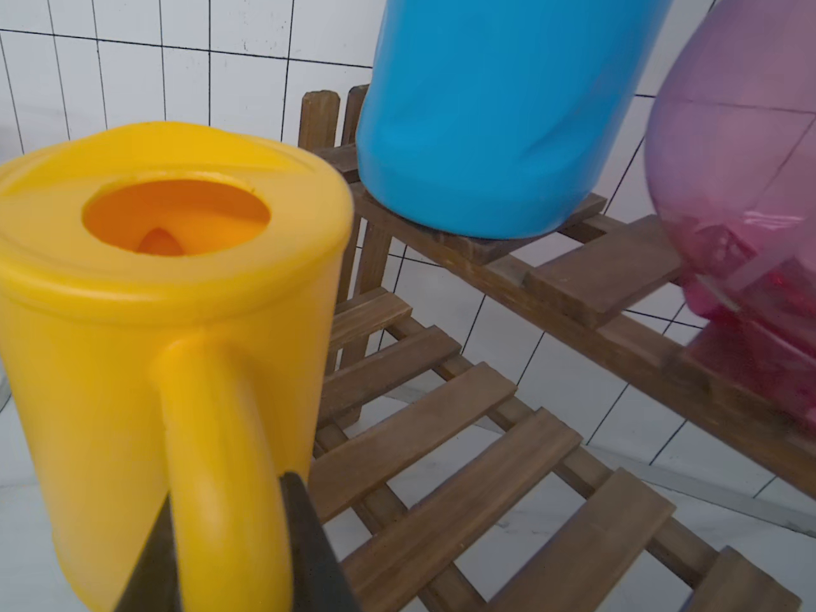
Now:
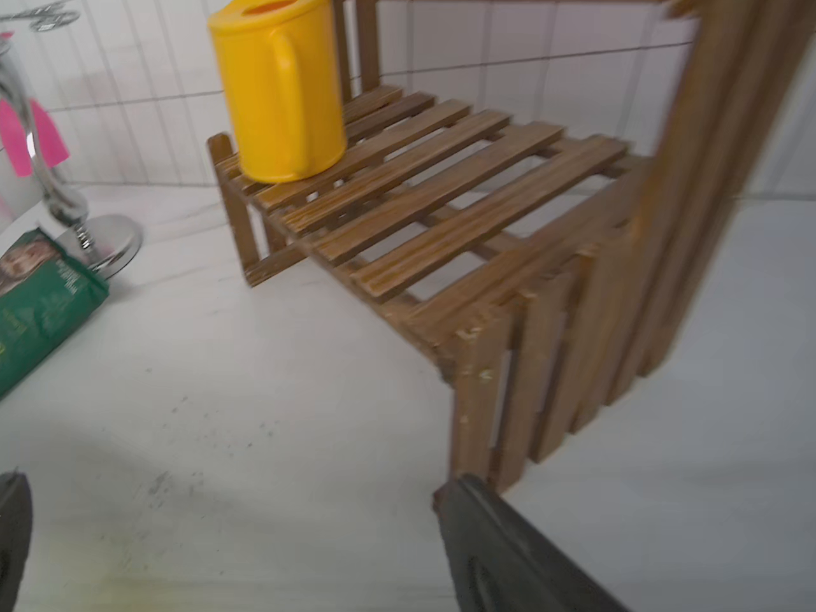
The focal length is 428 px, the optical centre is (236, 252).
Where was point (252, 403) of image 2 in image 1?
out of view
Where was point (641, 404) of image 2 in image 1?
out of view
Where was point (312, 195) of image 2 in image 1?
hidden
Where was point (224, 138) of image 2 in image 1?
hidden
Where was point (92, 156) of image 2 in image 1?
out of view
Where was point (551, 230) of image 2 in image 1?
out of view
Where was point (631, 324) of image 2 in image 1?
out of view
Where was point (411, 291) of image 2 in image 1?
out of view
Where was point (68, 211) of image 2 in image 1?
out of view
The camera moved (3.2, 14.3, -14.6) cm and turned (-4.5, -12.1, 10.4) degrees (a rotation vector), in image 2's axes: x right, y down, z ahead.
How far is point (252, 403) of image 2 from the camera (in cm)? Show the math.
In image 1: out of view, so can't triangulate
Estimated depth ~ 37.9 cm
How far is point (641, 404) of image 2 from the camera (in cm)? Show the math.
In image 1: out of view, so can't triangulate
Estimated depth ~ 30.0 cm
